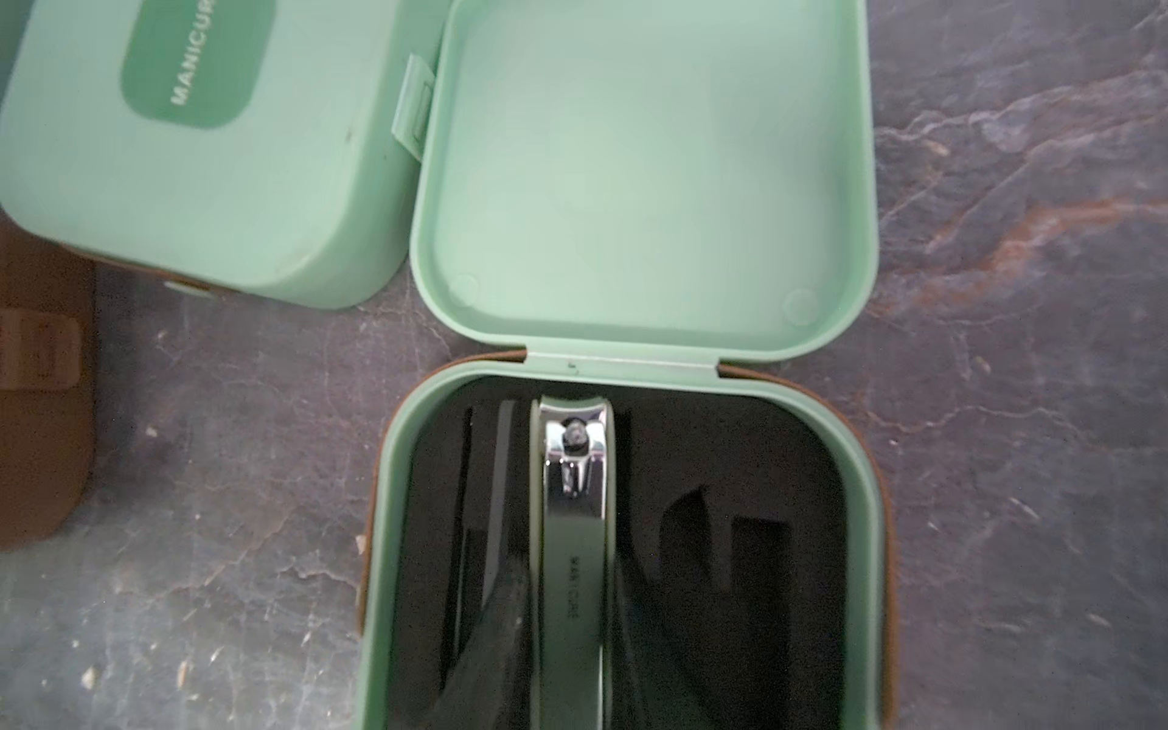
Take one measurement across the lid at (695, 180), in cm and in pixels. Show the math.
Actual size ≈ 10.4 cm
Edge pixels: (421, 180), (873, 180)
Apparent size = 873 - 421 = 452 px
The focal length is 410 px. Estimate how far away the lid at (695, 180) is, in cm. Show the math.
Depth = focal length * actual size / apparent size = 410 * 10.4 / 452 = 9.4 cm
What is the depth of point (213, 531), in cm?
11.8
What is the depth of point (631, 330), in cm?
9.2
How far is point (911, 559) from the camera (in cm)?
9.6
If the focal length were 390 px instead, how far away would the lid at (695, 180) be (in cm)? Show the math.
Depth = focal length * actual size / apparent size = 390 * 10.4 / 452 = 9.0 cm
